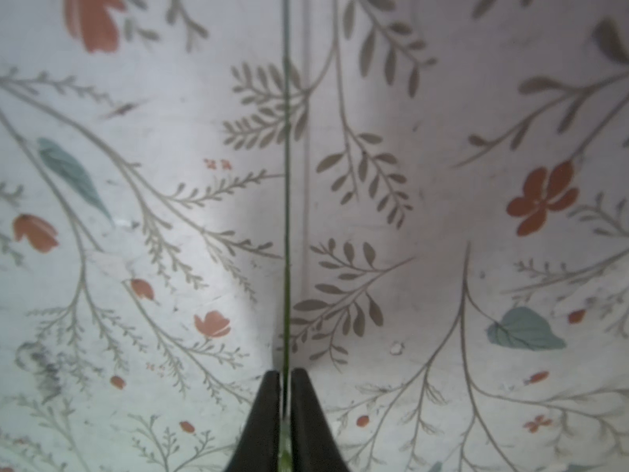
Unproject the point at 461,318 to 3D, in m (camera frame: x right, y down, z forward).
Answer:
(0.052, 0.028, 0.099)

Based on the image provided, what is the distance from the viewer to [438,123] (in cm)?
7.0

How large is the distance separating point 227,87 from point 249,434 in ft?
0.262

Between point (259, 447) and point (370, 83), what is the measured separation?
0.278ft

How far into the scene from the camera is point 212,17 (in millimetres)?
55

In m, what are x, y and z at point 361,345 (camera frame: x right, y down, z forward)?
(0.017, 0.038, 0.101)

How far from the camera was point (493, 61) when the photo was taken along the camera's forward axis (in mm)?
65

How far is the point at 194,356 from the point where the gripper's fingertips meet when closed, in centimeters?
3.9

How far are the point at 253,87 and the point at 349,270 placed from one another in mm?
56

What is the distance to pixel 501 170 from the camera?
77mm

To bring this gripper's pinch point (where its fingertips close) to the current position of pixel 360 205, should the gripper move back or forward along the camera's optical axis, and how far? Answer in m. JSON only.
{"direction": "back", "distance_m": 0.018}

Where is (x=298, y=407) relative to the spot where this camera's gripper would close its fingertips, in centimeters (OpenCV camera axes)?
(0.3, -0.4, -2.0)

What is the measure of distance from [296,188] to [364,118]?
0.024 meters

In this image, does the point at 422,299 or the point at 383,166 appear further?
the point at 422,299

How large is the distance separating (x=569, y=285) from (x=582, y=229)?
20mm

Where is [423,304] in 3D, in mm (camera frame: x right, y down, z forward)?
(37, 22, 95)

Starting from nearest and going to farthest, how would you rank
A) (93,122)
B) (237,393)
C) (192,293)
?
(93,122)
(192,293)
(237,393)

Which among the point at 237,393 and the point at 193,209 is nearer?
the point at 193,209

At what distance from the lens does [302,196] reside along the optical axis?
0.244ft

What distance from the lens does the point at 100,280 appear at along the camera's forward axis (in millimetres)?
81

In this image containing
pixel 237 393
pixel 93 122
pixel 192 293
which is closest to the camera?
pixel 93 122

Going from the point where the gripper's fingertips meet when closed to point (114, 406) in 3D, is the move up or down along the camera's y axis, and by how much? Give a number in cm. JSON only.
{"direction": "down", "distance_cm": 2.0}

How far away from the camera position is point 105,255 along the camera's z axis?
7.8 cm

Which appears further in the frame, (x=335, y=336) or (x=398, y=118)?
(x=335, y=336)

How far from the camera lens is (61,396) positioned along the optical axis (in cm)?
10.5

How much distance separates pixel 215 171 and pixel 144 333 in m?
0.065

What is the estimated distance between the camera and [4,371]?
0.316ft
